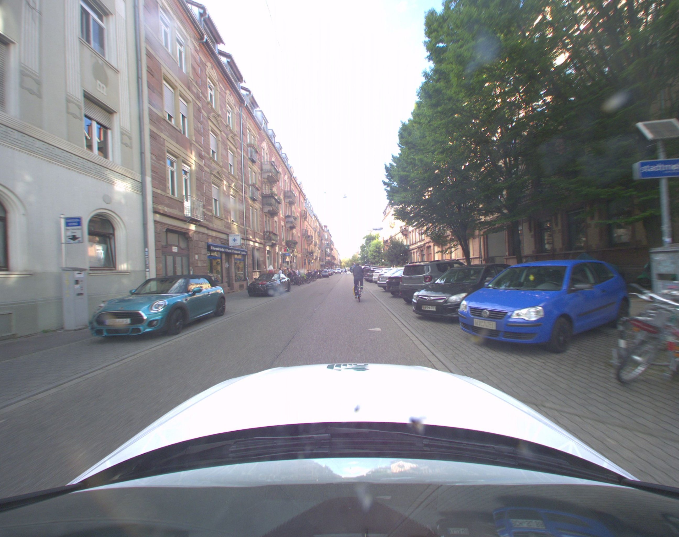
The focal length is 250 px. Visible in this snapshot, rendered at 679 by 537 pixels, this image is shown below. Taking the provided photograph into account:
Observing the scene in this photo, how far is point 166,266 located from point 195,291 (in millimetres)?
6181

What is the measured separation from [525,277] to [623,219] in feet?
10.2

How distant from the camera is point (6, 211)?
6.63 meters

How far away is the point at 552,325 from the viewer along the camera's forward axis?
4.08 meters

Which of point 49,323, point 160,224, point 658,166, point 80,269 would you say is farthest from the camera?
point 160,224

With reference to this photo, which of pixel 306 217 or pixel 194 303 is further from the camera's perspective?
pixel 306 217

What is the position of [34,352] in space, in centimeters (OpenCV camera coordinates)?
(-613, 168, 504)

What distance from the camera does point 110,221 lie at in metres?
9.23

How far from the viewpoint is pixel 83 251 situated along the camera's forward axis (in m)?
7.97

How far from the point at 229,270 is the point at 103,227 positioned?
813cm

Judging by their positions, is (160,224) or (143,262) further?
(160,224)

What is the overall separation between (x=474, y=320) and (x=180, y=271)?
1338 cm

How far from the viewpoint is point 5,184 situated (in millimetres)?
6183

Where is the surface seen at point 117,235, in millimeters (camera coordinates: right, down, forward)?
(-8422, -1152, 9426)

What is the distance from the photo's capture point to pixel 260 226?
24188mm

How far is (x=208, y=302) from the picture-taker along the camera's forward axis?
25.6ft

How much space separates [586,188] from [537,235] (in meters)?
9.20

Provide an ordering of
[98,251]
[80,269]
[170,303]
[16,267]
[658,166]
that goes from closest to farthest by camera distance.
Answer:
[658,166]
[170,303]
[16,267]
[80,269]
[98,251]

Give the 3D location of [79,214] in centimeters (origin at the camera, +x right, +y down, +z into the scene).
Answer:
(-817, -160, 784)

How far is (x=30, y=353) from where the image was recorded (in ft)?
16.4

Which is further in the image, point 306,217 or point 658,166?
point 306,217

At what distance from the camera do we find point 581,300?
4.48 metres

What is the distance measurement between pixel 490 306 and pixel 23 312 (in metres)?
10.9
